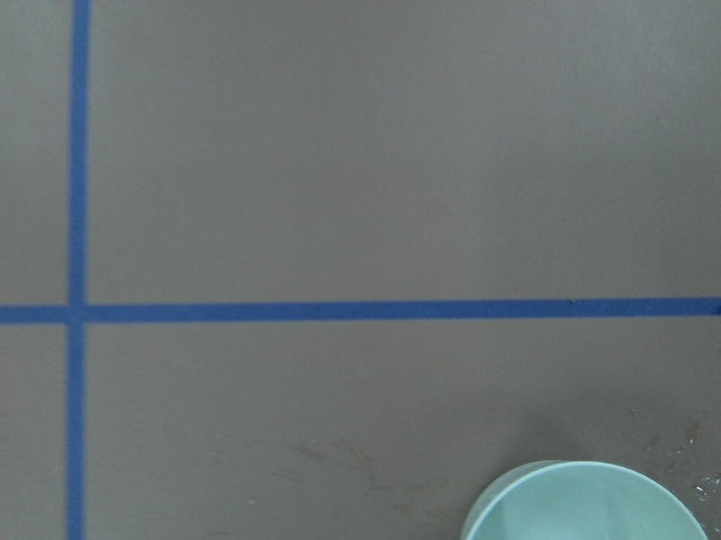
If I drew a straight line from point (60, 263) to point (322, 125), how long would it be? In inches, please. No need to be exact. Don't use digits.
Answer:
six inches
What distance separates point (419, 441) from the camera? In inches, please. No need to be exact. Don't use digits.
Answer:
eleven inches
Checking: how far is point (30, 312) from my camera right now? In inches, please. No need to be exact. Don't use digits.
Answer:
eleven inches
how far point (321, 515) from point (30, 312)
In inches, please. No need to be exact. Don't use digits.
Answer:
eight inches
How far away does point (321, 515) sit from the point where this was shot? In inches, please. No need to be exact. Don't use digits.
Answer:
eleven inches
